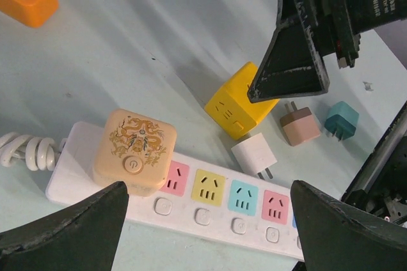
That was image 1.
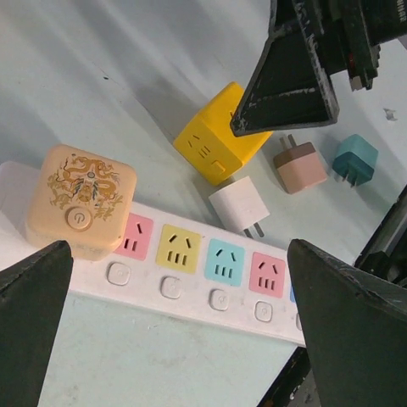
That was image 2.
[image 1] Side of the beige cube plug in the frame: left.
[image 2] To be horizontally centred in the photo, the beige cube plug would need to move right.
